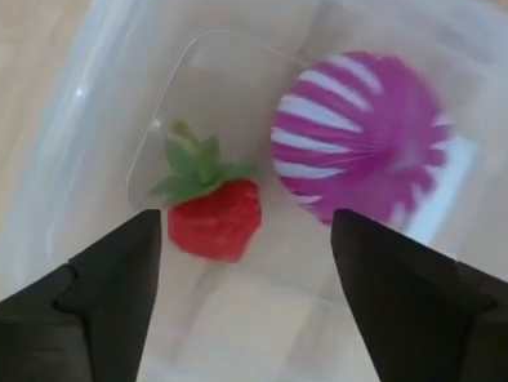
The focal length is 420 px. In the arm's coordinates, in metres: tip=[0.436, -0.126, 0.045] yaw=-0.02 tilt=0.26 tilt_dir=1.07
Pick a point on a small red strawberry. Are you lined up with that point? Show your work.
Small red strawberry: pixel (206, 189)
Where the gripper would land: (231, 205)
Offset right in the image ≈ -0.008 m
Offset up in the image ≈ 0.004 m
Image right, in the arm's axes = (cos(yaw), sin(yaw)) = (cos(-0.02), sin(-0.02)) = (1.000, -0.020)
Image up, in the arm's axes = (-sin(yaw), cos(yaw)) = (0.020, 1.000)
Move = offset right * image right + offset up * image up = -0.008 * (1.000, -0.020) + 0.004 * (0.020, 1.000) = (-0.008, 0.004) m
New position = tip + move = (0.436, -0.126) + (-0.008, 0.004) = (0.428, -0.122) m
Distance to move = sqrt((-0.008)^2 + 0.004^2) = 0.009 m
Lined up (within 0.02 m)? 0.009 < 0.02, so yes
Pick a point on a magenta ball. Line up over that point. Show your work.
Magenta ball: pixel (361, 121)
Where the gripper would land: (231, 205)
Offset right in the image ≈ 0.039 m
Offset up in the image ≈ 0.028 m
Image right, in the arm's axes = (cos(yaw), sin(yaw)) = (cos(-0.02), sin(-0.02)) = (1.000, -0.020)
Image up, in the arm's axes = (-sin(yaw), cos(yaw)) = (0.020, 1.000)
Move = offset right * image right + offset up * image up = 0.039 * (1.000, -0.020) + 0.028 * (0.020, 1.000) = (0.040, 0.027) m
New position = tip + move = (0.436, -0.126) + (0.040, 0.027) = (0.476, -0.099) m
Distance to move = sqrt(0.040^2 + 0.027^2) = 0.048 m
Already lined up (within 0.02 m)? 0.048 >= 0.02, so no
